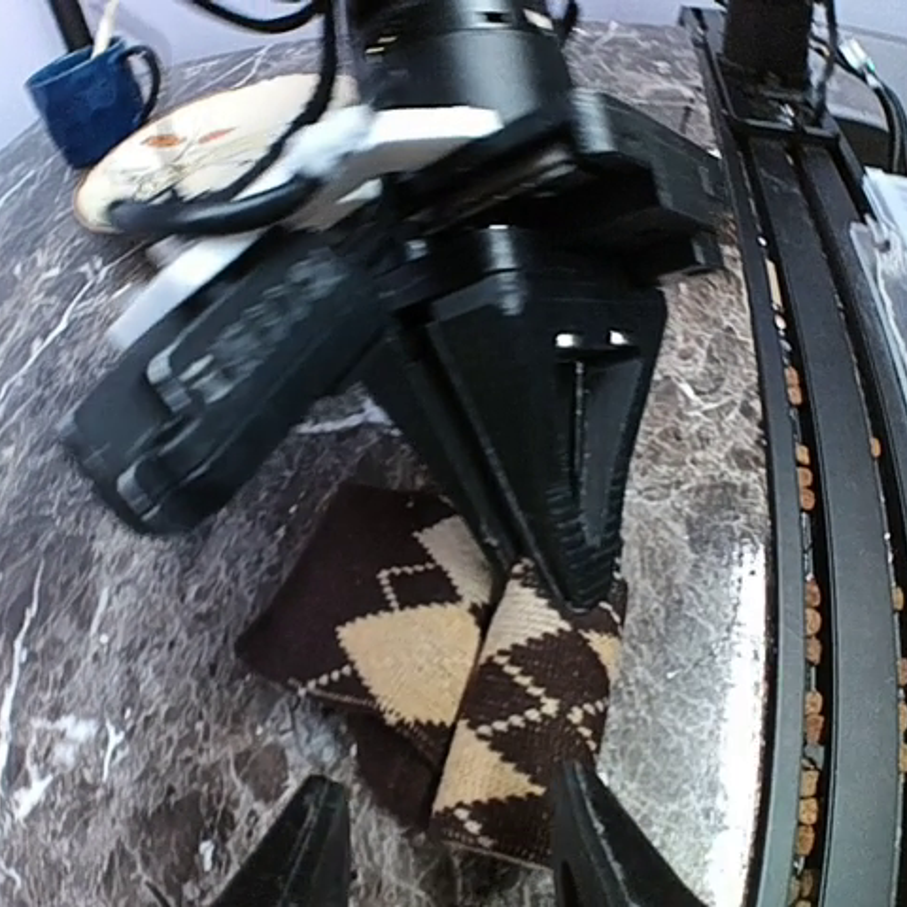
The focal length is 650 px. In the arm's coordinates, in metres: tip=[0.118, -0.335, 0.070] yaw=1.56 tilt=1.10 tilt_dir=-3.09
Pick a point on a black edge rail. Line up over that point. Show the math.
Black edge rail: pixel (785, 577)
Spot straight below the gripper: (471, 817)
Offset right in the image ≈ 0.090 m
Offset up in the image ≈ 0.060 m
Image right, in the arm's axes = (cos(yaw), sin(yaw)) = (cos(1.56), sin(1.56)) = (0.011, 1.000)
Image up, in the arm's axes = (-sin(yaw), cos(yaw)) = (-1.000, 0.011)
Move = offset right × image right + offset up × image up = 0.090 × (0.011, 1.000) + 0.060 × (-1.000, 0.011) = (-0.059, 0.091) m
Goal = tip + move = (0.118, -0.335) + (-0.059, 0.091) = (0.059, -0.244) m
Length of the move = √((-0.059)² + 0.091²) = 0.108 m
Lined up to begin with (within 0.02 m)? 0.108 ≥ 0.02, so no
